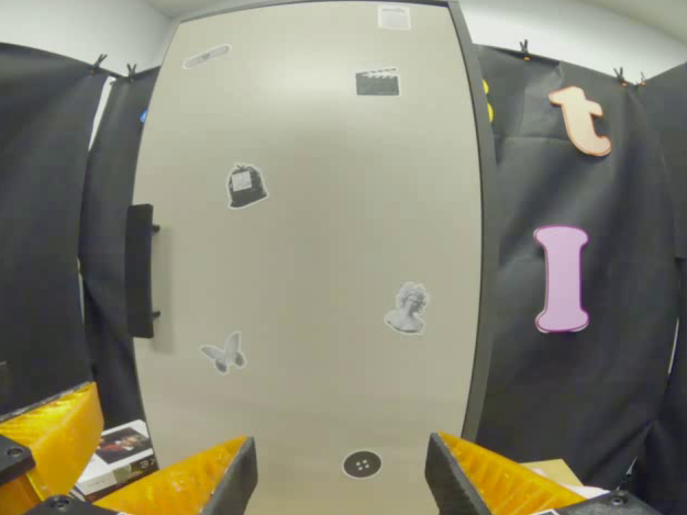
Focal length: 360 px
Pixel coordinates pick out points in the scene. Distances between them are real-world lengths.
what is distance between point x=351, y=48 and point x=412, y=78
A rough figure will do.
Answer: approx. 8 cm
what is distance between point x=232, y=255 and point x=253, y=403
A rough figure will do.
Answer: approx. 18 cm
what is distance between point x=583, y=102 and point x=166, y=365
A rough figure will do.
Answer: approx. 133 cm
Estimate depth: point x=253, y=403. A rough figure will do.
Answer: approx. 34 cm
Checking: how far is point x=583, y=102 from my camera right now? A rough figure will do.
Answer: approx. 85 cm
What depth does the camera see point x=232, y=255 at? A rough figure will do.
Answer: approx. 36 cm
